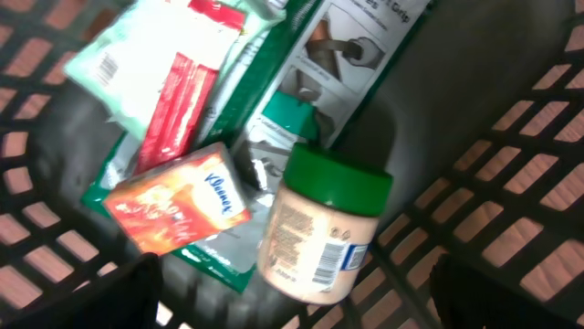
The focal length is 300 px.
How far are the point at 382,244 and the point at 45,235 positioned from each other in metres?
0.224

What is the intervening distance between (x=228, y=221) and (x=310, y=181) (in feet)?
0.207

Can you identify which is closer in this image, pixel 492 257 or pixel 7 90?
pixel 492 257

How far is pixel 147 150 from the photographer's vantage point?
0.194 metres

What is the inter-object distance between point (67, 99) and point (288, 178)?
0.169 meters

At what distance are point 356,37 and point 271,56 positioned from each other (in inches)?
2.27

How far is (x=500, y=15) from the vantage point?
202 mm

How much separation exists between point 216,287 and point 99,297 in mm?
179

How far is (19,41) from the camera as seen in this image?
0.156 meters

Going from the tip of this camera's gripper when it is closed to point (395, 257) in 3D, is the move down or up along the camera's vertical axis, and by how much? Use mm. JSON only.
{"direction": "down", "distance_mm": 24}

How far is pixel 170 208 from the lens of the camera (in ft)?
0.580

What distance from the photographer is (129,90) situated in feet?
0.619

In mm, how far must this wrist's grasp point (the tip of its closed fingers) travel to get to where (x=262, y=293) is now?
155

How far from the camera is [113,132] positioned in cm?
21.5

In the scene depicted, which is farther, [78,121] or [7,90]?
[78,121]

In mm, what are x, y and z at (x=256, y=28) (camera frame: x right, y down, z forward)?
(-23, -84, 182)

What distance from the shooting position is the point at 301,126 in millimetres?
204

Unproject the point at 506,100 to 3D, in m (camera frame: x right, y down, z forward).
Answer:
(0.147, -0.044, 0.203)

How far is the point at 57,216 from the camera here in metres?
0.206

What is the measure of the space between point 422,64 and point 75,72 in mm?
232

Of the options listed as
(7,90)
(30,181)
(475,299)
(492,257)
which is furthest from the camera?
(30,181)

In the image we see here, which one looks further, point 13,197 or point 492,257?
point 13,197

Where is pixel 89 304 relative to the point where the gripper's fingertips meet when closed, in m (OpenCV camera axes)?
(-0.044, -0.003, -0.031)

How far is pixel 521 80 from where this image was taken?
0.201m

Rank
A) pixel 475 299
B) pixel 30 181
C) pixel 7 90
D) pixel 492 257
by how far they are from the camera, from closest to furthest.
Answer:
1. pixel 475 299
2. pixel 492 257
3. pixel 7 90
4. pixel 30 181

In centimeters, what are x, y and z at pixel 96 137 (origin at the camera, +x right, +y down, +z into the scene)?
(-14.6, -2.0, 21.6)

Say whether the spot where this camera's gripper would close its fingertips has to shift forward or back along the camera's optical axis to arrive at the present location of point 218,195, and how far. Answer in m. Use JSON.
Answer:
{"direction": "forward", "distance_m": 0.084}
